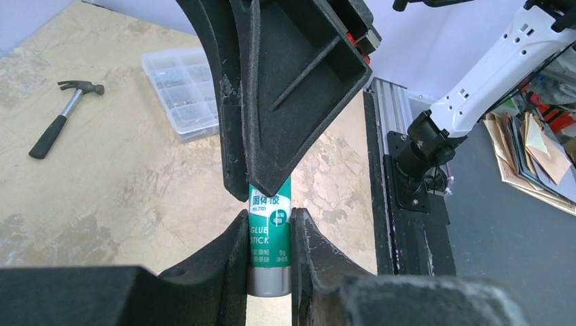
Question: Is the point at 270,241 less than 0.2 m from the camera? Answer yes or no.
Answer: yes

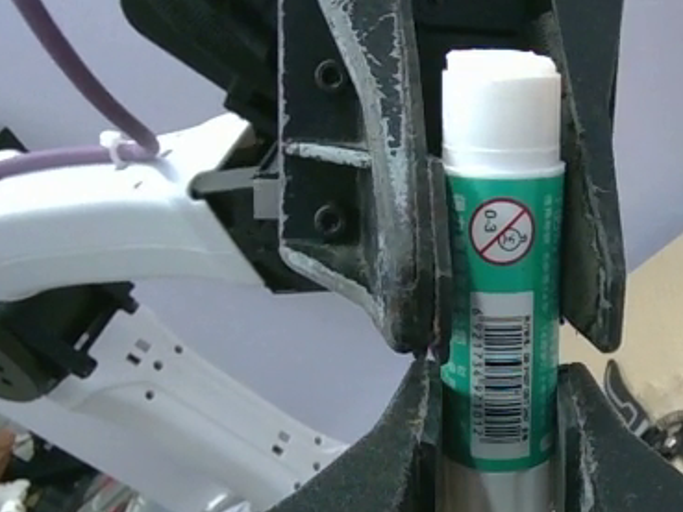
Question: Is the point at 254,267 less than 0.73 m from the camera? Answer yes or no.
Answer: yes

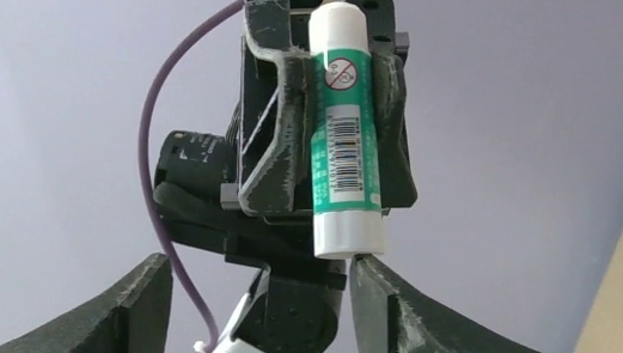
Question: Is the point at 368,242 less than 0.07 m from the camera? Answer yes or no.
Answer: no

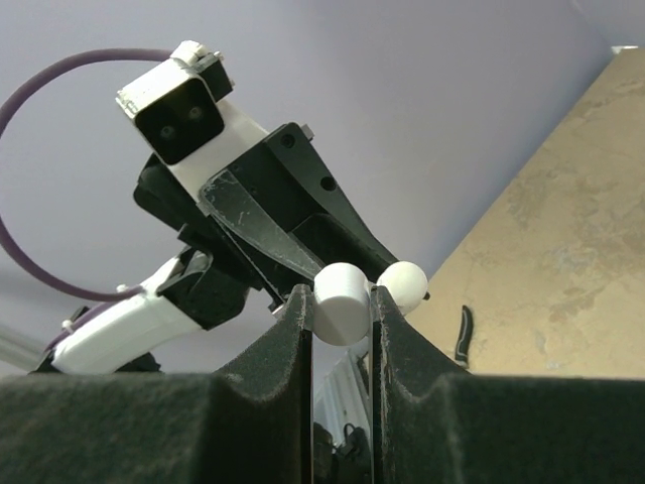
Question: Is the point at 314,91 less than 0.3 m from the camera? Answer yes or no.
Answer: no

